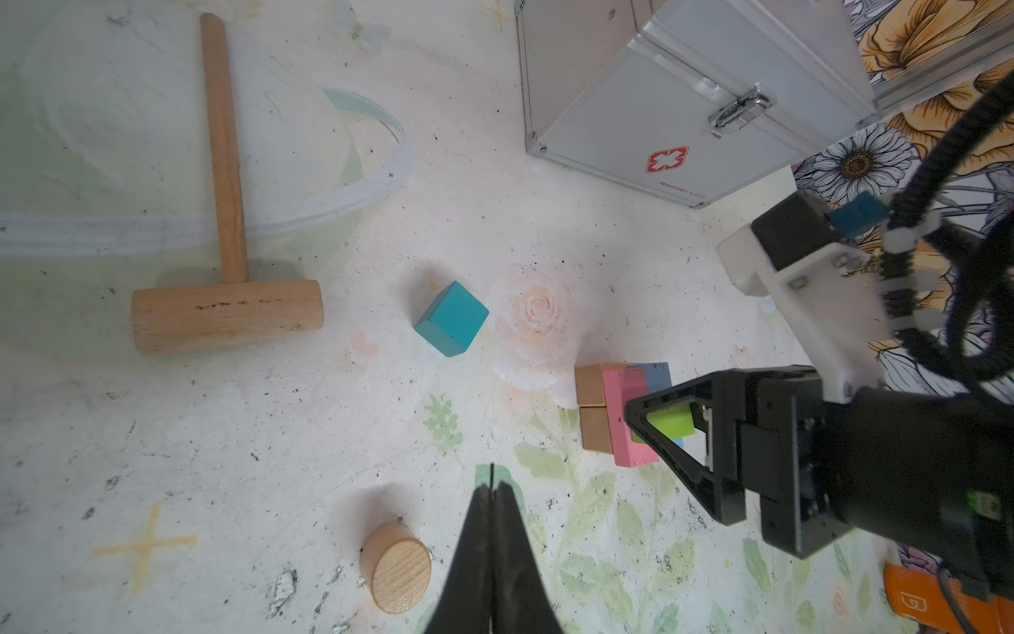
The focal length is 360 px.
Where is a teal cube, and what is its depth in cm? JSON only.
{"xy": [452, 320], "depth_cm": 21.2}
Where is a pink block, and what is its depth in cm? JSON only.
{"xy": [625, 384], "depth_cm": 24.8}
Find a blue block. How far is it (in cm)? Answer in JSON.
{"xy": [656, 371], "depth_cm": 26.6}
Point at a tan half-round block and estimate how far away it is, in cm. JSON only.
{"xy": [396, 556], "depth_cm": 17.2}
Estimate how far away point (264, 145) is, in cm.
21.2
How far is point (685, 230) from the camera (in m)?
0.410
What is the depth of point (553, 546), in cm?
24.3
